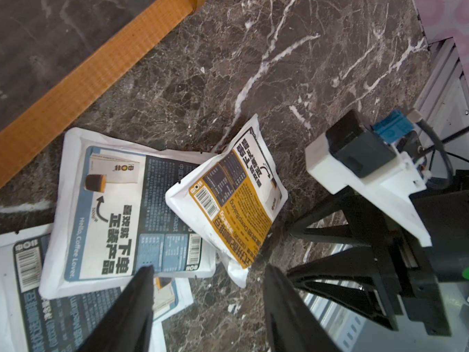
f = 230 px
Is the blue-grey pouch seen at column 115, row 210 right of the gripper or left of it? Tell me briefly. Left!
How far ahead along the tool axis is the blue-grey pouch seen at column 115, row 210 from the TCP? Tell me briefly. That'd be 5.7 cm.
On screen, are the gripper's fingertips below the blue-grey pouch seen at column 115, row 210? Yes.
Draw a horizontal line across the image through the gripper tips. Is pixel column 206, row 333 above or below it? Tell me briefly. In the image, pixel column 206, row 333 is below the gripper tips.
